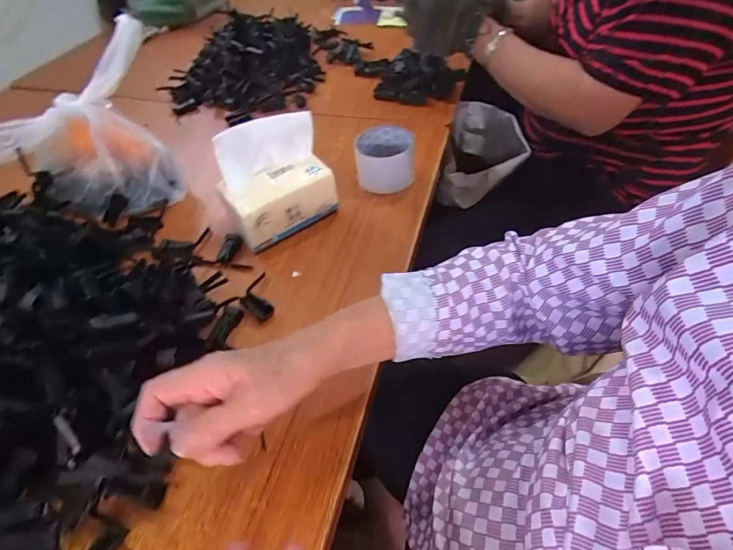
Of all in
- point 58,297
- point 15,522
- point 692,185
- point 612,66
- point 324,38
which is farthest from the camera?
point 324,38

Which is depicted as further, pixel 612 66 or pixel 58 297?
pixel 612 66

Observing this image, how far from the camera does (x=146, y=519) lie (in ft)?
1.121

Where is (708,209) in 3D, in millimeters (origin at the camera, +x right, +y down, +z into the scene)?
(204, -39, 244)

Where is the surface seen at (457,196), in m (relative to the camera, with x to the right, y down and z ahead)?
(0.171, -0.148, 0.770)

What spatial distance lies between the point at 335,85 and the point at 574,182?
479mm

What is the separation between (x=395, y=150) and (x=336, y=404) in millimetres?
392

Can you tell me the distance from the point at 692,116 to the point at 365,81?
0.553 m

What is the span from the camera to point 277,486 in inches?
13.89

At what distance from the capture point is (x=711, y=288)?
213 millimetres

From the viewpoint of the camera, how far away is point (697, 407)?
218 mm

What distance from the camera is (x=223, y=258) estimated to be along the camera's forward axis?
20.28 inches

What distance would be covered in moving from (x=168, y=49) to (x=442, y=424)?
1.062m

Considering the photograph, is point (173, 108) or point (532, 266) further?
point (173, 108)

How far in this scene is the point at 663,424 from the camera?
0.226 metres

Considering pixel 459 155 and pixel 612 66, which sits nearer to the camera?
pixel 612 66

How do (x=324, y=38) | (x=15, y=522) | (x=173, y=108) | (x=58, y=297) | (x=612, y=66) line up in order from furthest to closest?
(x=324, y=38)
(x=173, y=108)
(x=612, y=66)
(x=58, y=297)
(x=15, y=522)

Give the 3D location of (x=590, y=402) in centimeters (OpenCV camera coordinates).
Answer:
(15.7, 8.9, 28.6)

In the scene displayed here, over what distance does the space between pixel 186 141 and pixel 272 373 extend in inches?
22.76

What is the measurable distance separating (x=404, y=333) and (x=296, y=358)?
0.094m

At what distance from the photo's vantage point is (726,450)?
191mm

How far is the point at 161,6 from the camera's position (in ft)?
3.450

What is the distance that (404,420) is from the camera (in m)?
0.642
